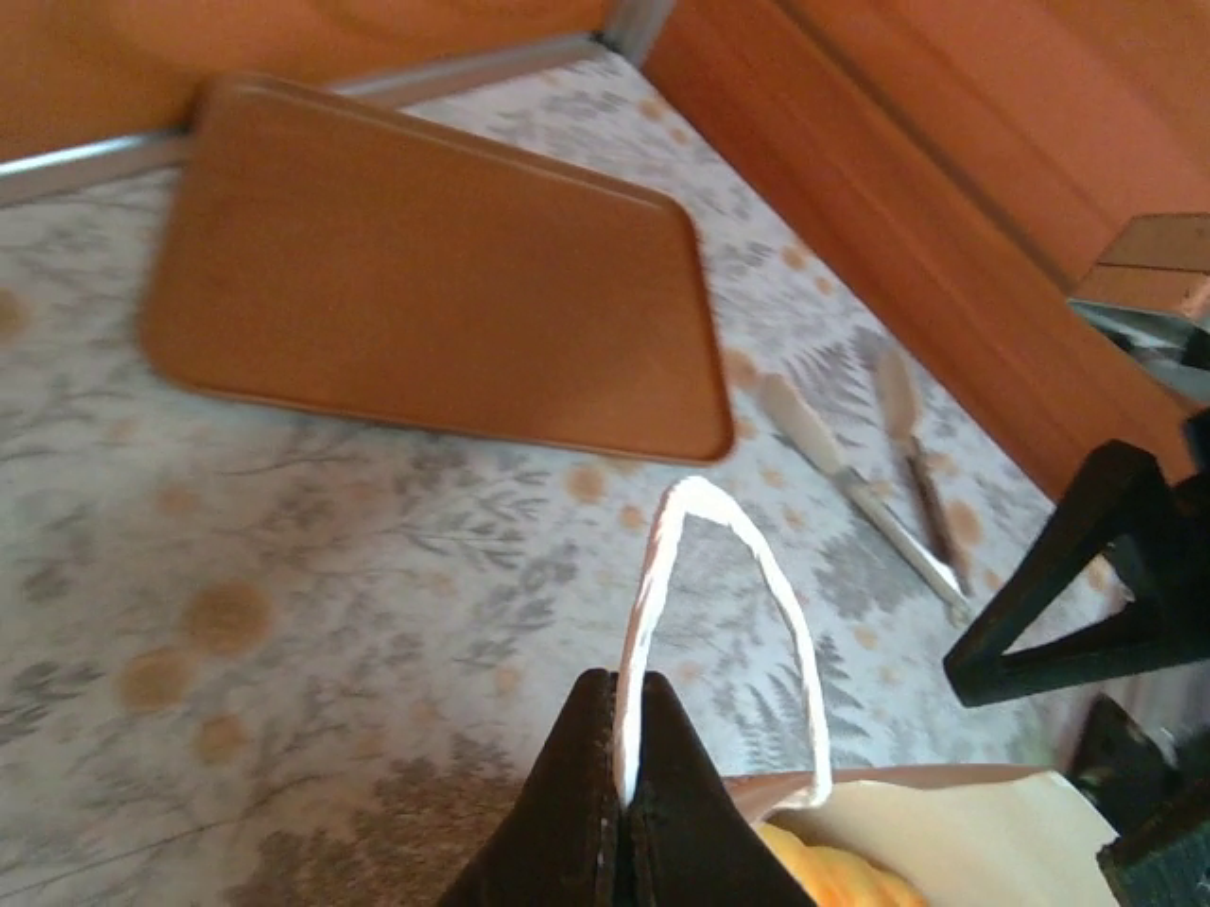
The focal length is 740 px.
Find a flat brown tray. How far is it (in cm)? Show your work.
Position in the image: (426, 265)
Edge pixels: (164, 224), (712, 318)
Size in the image = sqrt((712 - 164)^2 + (318 - 224)^2) = 556 px
True size: about 38.6 cm
Depth = focal length * true size / size in the image = 740 * 38.6 / 556 = 51.4 cm
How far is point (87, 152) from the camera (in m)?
0.448
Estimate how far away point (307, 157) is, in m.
0.504
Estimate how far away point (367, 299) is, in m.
0.470
